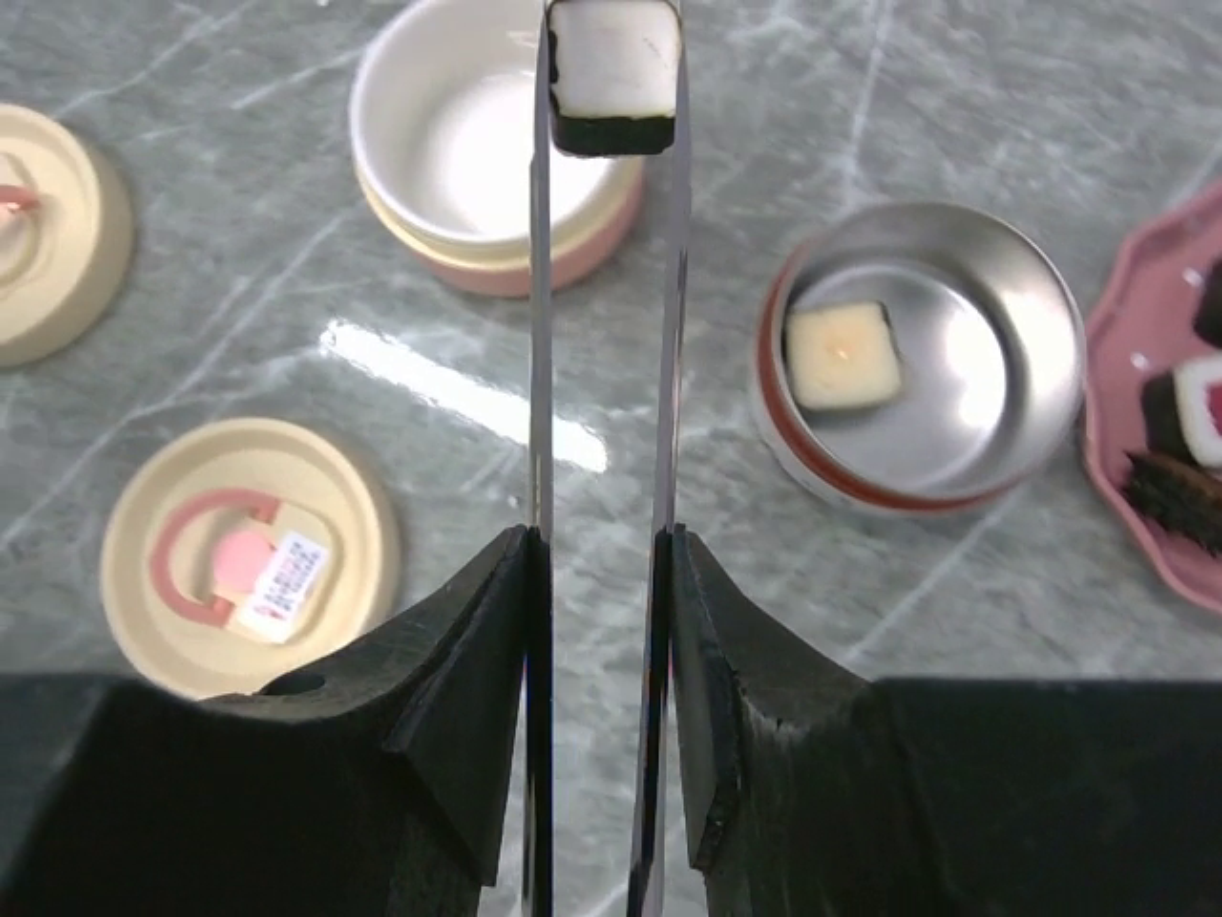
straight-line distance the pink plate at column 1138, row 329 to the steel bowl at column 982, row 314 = 6.6 centimetres.
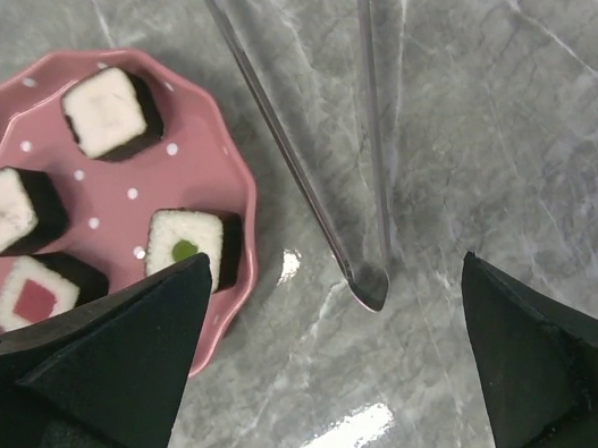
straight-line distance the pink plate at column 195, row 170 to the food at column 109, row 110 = 5.2 centimetres.
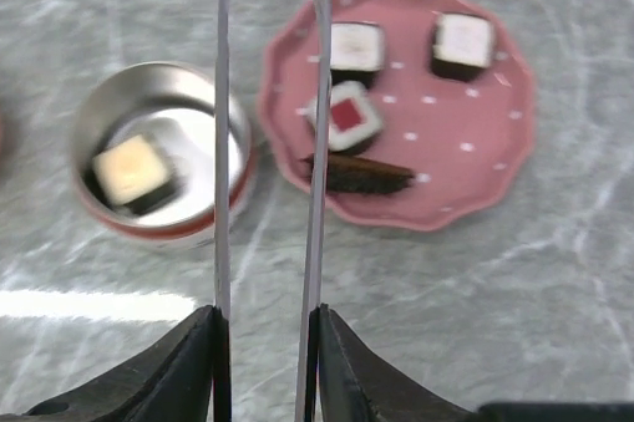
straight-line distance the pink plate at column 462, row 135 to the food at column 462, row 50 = 5.8 centimetres.
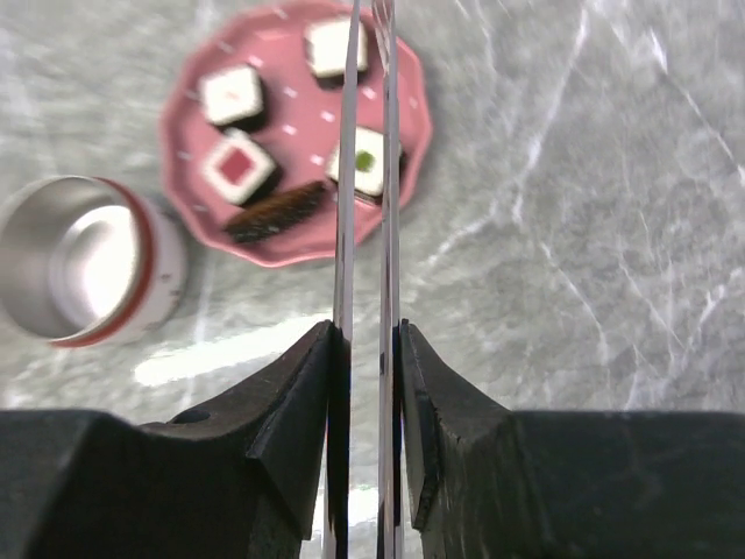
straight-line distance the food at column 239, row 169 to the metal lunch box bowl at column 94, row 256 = 14.0 centimetres.
